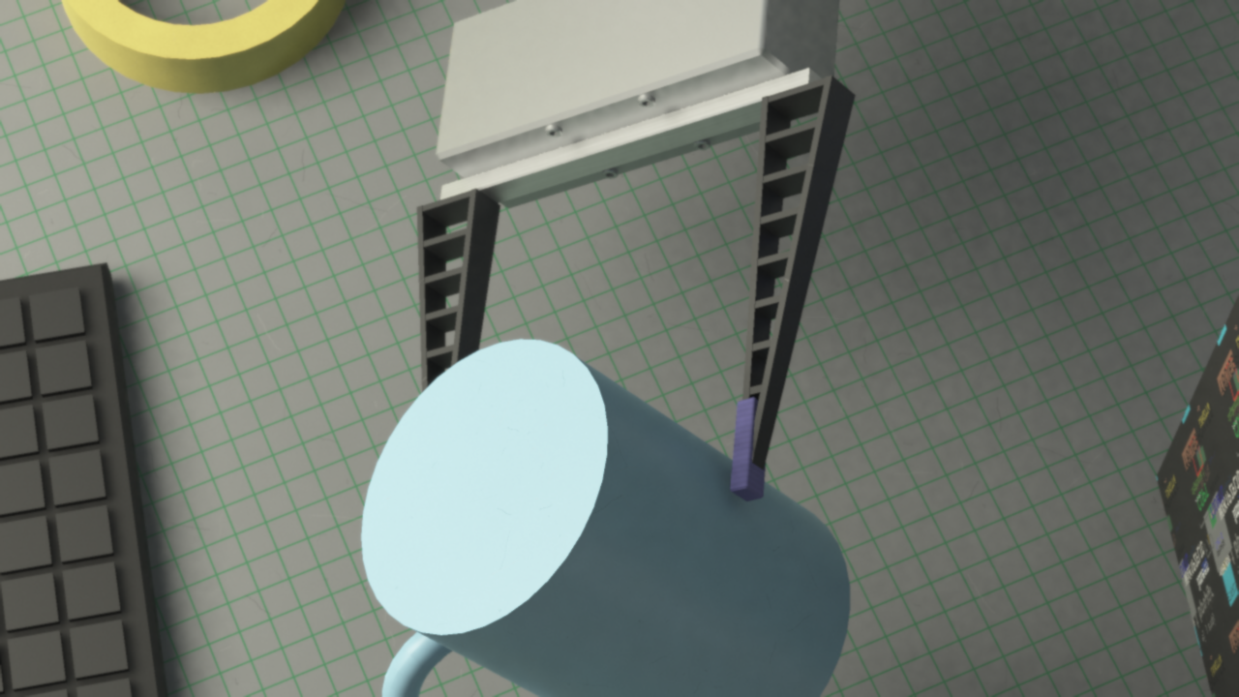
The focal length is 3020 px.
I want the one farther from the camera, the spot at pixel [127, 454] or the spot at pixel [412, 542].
Farther: the spot at pixel [127, 454]
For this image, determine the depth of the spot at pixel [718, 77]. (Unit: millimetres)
Its depth is about 847 mm.
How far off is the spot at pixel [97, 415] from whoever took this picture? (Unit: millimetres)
Estimated at 955 mm.
